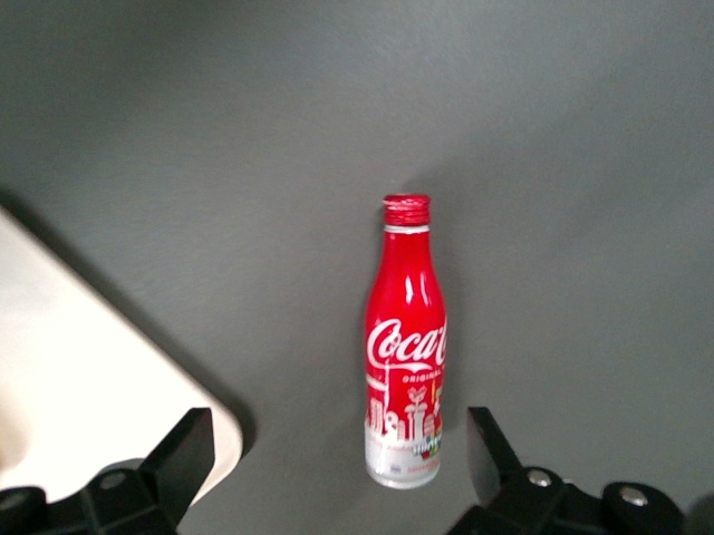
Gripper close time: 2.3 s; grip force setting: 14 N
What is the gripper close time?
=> 2.3 s
What gripper opening do I need for the coke bottle at (404, 357), in cm? No need to be exact. Just the number.
=> 5
Of the item at (90, 357) and the coke bottle at (404, 357), which has the smaller depth?
=> coke bottle
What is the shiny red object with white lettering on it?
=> It is a Coca-Cola bottle.
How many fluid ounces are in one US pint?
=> There are 16 US fluid ounces in one US pint.
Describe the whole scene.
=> A red and white Coca-Cola bottle is on a plain grey surface. Part of a pale, flat object with a rounded corner shows at the left. Two black gripper fingers reach in from the bottom edge.
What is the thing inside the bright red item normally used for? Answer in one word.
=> Drinking
Can you estimate how long the coke bottle at (404, 357) is, in cm? No need to be exact. Just the number.
=> 19
